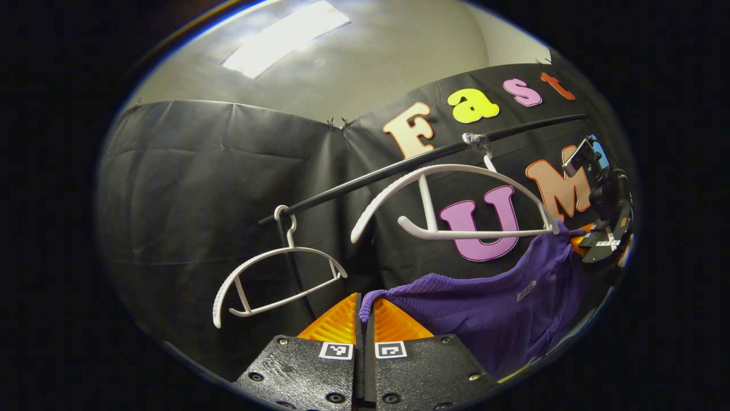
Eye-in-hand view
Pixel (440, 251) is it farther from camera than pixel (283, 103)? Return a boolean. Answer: false
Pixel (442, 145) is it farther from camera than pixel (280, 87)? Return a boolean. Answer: false
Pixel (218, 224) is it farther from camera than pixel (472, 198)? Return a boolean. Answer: false
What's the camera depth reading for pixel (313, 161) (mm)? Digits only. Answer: 753
